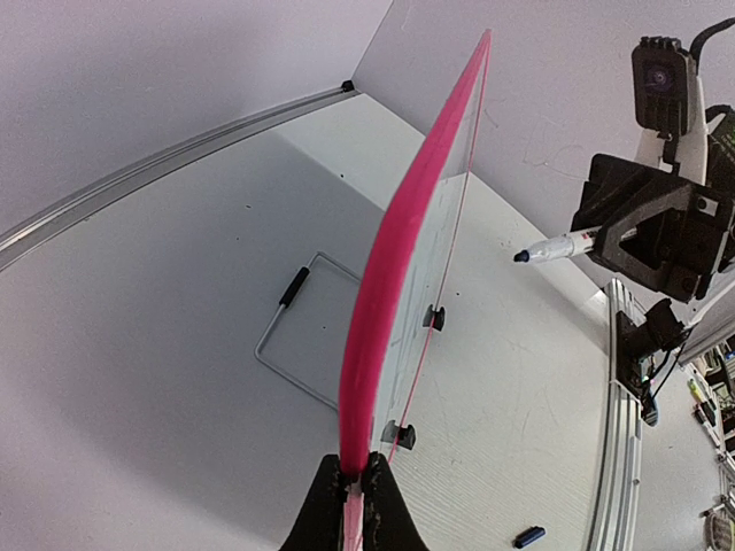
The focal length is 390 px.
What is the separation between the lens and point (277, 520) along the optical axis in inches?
10.46

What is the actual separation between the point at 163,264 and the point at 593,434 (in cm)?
61.0

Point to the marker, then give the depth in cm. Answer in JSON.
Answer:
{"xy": [559, 246], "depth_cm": 14.8}

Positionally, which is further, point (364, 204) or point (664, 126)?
point (364, 204)

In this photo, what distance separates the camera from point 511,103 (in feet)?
2.26

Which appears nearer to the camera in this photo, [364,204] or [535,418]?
[535,418]

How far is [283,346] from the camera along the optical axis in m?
0.37

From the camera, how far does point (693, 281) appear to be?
0.17m

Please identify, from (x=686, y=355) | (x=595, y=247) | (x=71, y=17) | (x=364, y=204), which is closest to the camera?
(x=595, y=247)

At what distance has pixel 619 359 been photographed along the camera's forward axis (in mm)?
597

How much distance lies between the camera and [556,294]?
64.2 centimetres

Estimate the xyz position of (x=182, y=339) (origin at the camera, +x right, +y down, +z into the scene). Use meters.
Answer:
(-0.159, 0.064, 0.325)

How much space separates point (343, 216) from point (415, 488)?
1.131 ft

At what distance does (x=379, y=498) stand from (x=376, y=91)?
0.87 metres

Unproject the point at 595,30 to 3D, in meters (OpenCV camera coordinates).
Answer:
(0.434, -0.435, 0.531)

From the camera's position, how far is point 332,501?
70 millimetres

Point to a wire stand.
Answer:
(298,342)

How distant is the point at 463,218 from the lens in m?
0.65

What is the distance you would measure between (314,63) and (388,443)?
2.061 ft
